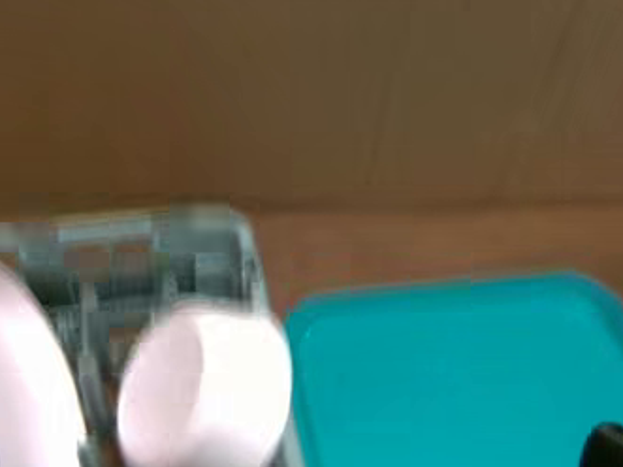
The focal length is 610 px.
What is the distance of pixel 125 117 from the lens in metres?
0.513

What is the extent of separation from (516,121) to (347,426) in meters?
0.322

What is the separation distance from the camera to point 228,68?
1.617ft

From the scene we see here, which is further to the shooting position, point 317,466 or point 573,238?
point 573,238

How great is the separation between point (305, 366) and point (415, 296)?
117 millimetres

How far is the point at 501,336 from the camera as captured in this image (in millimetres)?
522

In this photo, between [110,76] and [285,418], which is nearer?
[285,418]

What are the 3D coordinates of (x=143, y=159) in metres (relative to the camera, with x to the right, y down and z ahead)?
(-0.151, -0.067, 0.547)

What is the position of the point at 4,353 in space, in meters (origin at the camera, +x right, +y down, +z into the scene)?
(-0.180, 0.070, 0.352)

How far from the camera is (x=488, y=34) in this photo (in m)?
0.503

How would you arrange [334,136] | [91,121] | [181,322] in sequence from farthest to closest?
[334,136], [91,121], [181,322]

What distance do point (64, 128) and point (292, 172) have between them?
20.6 centimetres

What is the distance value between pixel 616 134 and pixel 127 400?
51.4cm

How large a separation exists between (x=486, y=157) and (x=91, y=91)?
1.209 ft

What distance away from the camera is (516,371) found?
49.7 cm

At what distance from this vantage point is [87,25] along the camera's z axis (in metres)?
0.450

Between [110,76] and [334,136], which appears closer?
[110,76]

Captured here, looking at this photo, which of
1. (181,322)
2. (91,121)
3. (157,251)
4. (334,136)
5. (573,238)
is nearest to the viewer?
(181,322)

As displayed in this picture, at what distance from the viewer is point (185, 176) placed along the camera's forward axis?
22.36 inches

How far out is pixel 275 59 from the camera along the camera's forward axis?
49.3 cm

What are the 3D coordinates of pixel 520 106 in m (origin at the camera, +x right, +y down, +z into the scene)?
(0.190, -0.116, 0.562)

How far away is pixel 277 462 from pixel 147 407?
8.2cm

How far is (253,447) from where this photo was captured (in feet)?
1.056
